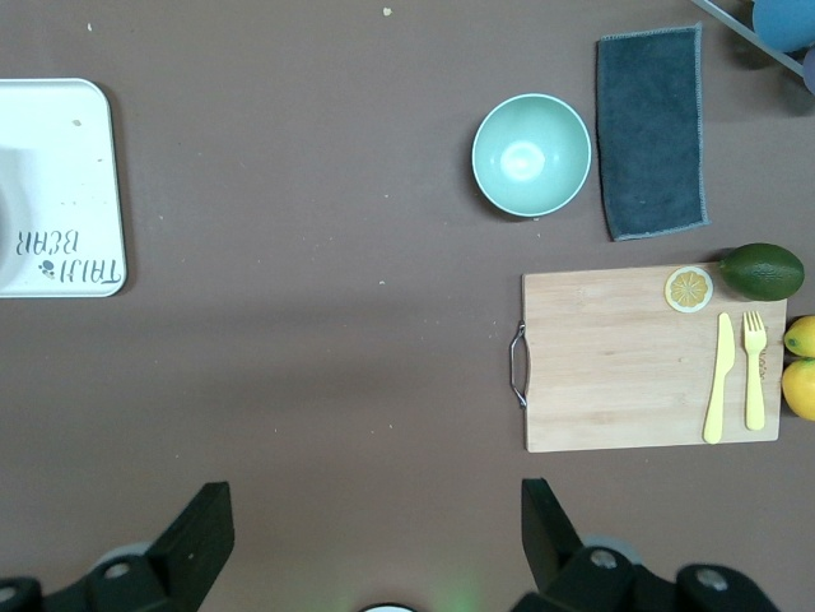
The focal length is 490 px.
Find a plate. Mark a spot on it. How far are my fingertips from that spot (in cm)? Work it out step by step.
Where the fingertips would meet: pixel (377, 487), depth ≈ 16.4 cm
Plate: pixel (60, 216), depth ≈ 62.4 cm
Forward = object depth - fingertip depth = 62.4 - 16.4 = 46.0 cm
Right of the fingertips ≈ -43.7 cm
Down from the fingertips ≈ -17.7 cm
Total distance = √(forward² + right² + down²) = √(46.0² + (-43.7)² + (-17.7)²) = 65.9 cm
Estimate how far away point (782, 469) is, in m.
0.66
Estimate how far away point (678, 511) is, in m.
0.67
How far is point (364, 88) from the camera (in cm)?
59.3
